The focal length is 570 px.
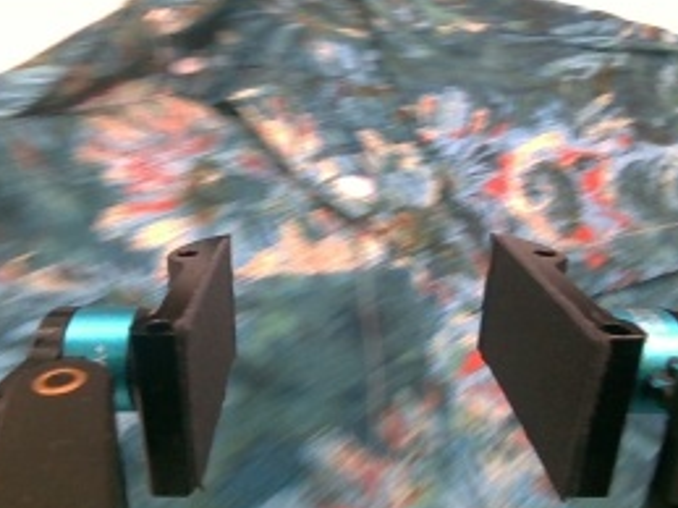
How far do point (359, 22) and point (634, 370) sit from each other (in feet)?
0.809

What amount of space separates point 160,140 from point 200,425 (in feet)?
0.548

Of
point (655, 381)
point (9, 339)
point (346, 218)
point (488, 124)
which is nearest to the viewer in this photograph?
point (655, 381)

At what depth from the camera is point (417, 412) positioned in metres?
0.168

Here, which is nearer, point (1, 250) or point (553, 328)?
point (553, 328)

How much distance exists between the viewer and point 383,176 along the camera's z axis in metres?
0.226

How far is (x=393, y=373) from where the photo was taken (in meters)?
0.176

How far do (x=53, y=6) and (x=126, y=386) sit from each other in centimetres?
28.9

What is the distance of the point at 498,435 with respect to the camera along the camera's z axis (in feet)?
0.545

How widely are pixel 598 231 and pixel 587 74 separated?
9.1 cm

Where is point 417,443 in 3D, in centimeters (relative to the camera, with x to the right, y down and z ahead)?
(2.2, 5.5, 16.2)

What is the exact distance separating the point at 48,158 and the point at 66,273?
0.049 meters

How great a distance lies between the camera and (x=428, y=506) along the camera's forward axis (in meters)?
0.152

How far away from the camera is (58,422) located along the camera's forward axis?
0.059m

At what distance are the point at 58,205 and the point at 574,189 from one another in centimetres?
19.6

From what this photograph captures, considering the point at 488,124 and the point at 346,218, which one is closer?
the point at 346,218

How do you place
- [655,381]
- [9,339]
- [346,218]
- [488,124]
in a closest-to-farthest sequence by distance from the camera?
[655,381], [9,339], [346,218], [488,124]

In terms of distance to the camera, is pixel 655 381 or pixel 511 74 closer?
pixel 655 381

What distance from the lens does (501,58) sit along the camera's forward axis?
0.893ft

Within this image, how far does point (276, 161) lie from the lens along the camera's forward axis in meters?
0.229

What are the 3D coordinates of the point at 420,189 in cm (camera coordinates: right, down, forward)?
(3.1, -2.5, 22.3)

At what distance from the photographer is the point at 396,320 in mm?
188

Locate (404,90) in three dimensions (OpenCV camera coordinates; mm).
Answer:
(29, -73, 260)
